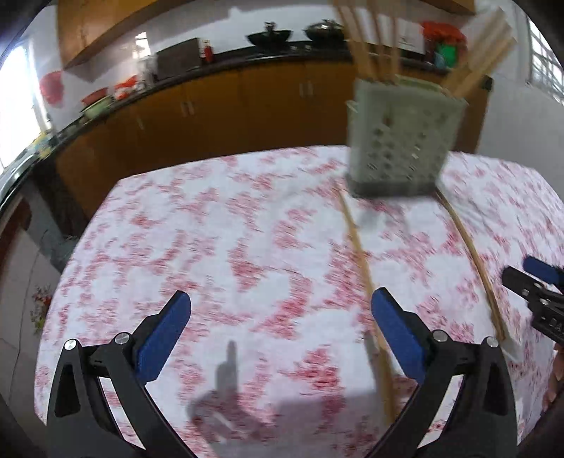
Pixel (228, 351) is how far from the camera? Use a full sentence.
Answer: Pixel (228, 351) appears at a camera distance of 15.2 cm.
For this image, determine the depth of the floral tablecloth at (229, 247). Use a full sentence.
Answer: From where the picture was taken, the floral tablecloth at (229, 247) is about 22.7 cm away.
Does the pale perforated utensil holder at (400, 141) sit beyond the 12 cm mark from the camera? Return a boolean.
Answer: True
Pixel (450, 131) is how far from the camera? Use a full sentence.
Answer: Seen from the camera, pixel (450, 131) lies at a depth of 17.5 cm.
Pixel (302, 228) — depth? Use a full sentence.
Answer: By my estimate, pixel (302, 228) is 23.4 cm from the camera.
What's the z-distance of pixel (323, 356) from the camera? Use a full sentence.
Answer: In this image, the depth of pixel (323, 356) is roughly 14.4 cm.
